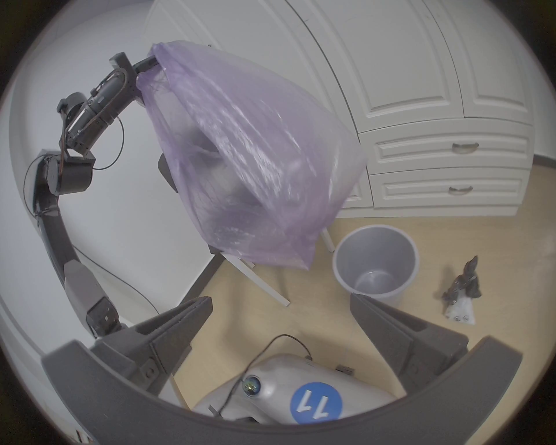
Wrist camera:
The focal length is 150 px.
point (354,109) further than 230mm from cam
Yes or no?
Yes
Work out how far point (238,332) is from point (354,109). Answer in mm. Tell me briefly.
Between point (238,332) and point (354,109), the distance is 1059mm.
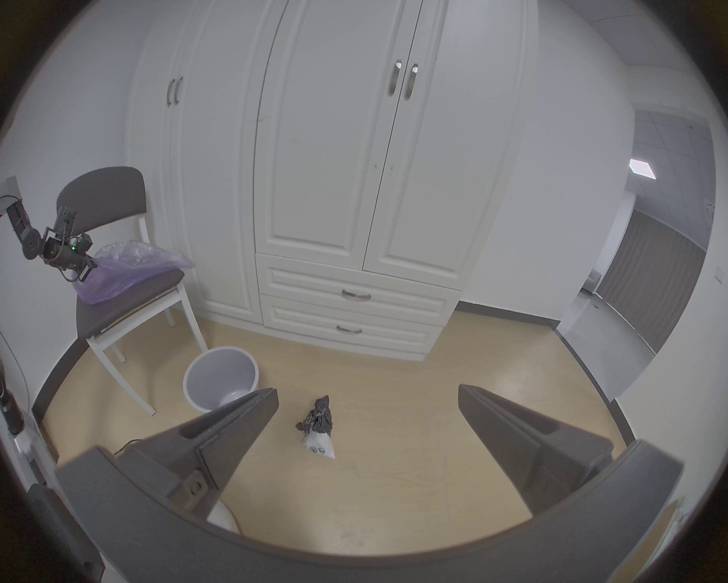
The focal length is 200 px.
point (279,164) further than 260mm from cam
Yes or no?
Yes
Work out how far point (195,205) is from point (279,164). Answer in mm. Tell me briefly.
Between point (195,205) and point (279,164), the distance is 384mm.
